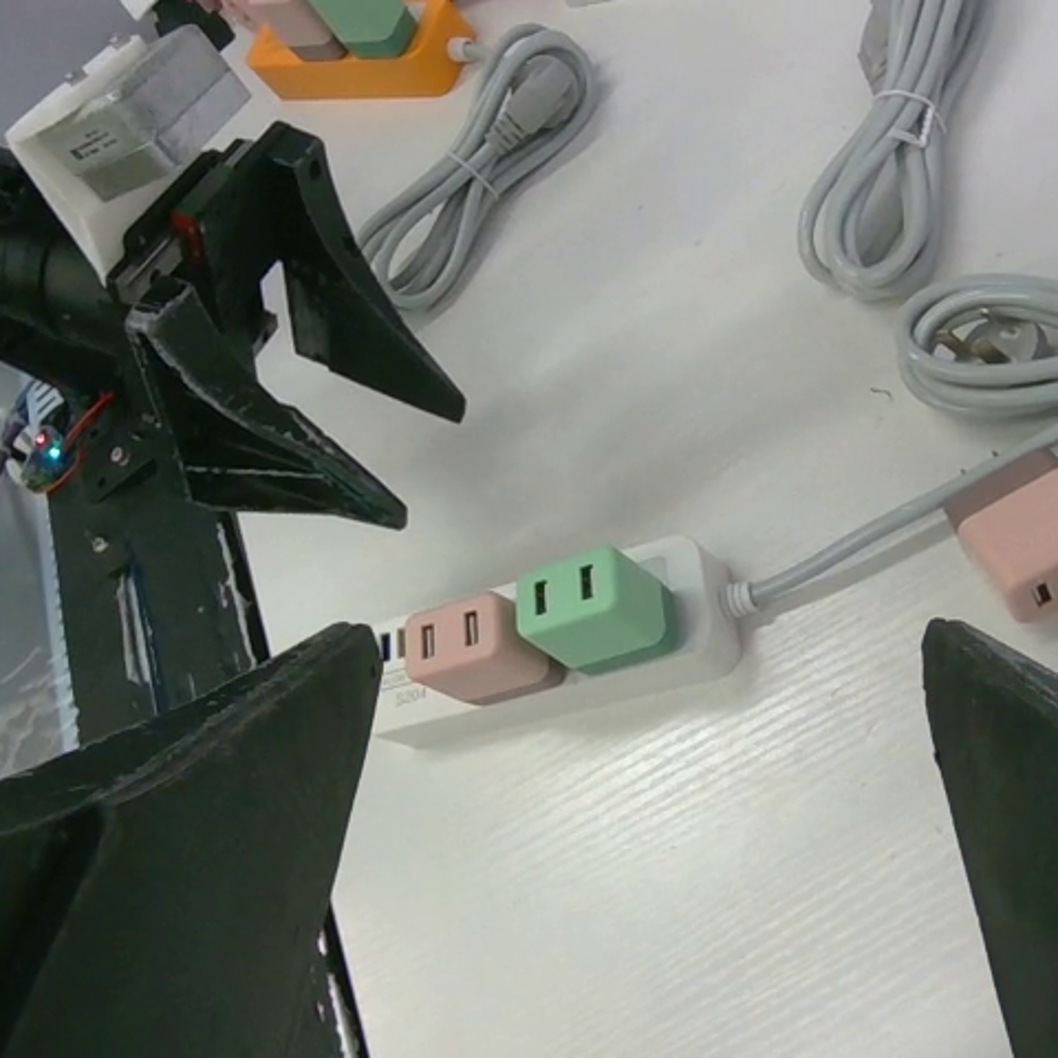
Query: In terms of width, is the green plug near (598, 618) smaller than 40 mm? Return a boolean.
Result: False
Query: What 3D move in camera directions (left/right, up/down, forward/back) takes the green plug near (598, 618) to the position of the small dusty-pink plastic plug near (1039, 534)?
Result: 142 mm right; 27 mm up; 4 mm back.
